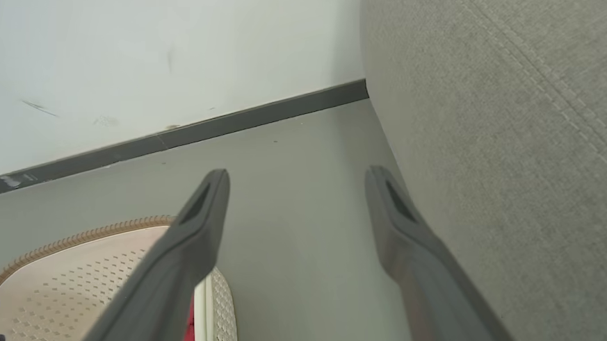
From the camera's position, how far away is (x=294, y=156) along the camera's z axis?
1.906ft

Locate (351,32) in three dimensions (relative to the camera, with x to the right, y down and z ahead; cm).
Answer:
(7.2, -20.5, 50.9)

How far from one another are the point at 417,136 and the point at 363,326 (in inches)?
9.70

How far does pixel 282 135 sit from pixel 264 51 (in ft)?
0.511

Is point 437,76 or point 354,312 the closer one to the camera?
point 437,76

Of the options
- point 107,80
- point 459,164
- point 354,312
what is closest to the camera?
point 459,164

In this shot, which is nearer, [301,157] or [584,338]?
[584,338]

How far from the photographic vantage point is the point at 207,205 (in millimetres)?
89

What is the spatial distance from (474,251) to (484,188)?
0.162ft

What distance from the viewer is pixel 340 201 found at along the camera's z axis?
0.515 m

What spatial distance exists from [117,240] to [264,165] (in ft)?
0.867

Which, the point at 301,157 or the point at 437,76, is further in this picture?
the point at 301,157

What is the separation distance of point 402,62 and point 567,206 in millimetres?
177

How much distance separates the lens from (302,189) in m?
0.539

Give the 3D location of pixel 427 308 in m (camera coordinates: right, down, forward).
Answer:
(0.023, 0.026, 0.066)

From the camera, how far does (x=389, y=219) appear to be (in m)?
0.085

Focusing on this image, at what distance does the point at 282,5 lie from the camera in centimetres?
45.9

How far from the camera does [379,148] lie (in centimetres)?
55.6

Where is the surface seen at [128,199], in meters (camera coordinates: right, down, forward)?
(-0.312, 0.052, 0.594)

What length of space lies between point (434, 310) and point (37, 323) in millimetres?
514

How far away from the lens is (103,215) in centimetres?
58.4

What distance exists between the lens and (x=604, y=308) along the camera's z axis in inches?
5.51

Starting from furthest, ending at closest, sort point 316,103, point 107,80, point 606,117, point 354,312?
1. point 316,103
2. point 107,80
3. point 354,312
4. point 606,117
